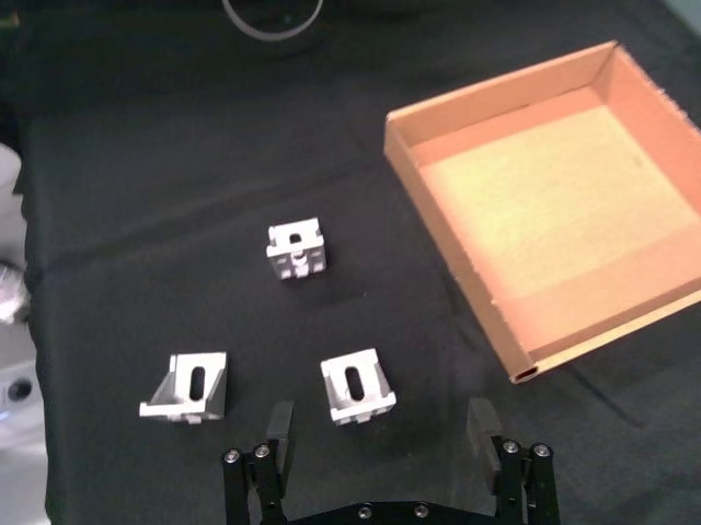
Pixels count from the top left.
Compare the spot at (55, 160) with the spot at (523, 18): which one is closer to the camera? The spot at (55, 160)
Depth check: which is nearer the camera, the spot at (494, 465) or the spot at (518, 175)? The spot at (494, 465)
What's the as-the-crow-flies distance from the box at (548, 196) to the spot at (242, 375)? About 25.7 cm
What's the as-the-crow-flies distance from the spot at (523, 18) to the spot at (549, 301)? About 28.5 cm
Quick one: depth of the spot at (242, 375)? About 27.2 cm
